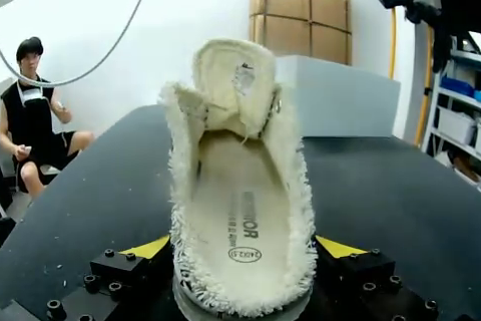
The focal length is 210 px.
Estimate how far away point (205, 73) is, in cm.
16.4
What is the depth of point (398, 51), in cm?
138.2
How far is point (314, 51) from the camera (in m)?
1.322
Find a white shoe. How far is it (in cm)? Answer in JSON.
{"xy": [242, 211], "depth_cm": 13.4}
